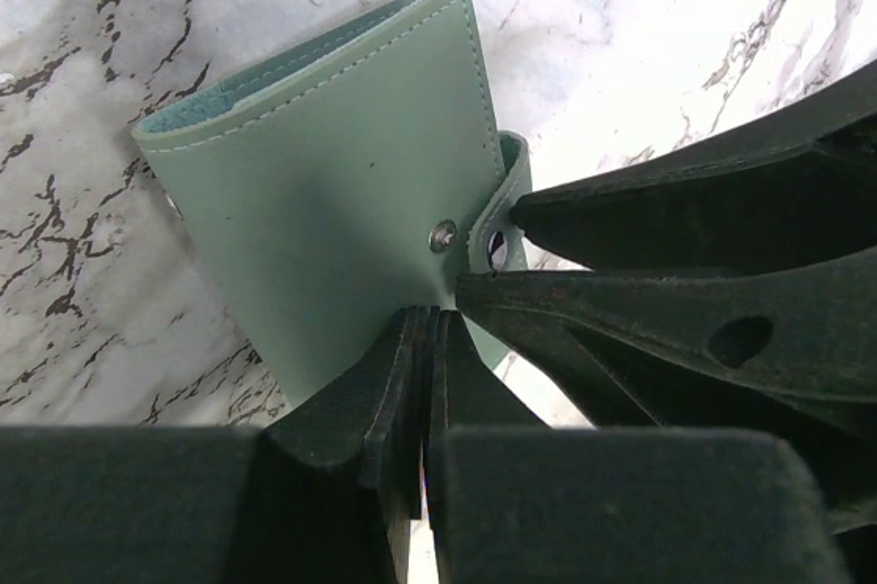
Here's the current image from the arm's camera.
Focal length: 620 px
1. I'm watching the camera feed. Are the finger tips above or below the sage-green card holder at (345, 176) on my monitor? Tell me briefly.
The finger tips appear below the sage-green card holder at (345, 176) in the image.
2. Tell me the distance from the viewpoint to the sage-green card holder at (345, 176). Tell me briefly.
Looks like 12.2 centimetres.
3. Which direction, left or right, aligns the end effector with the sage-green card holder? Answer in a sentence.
Pretty sure it's left.
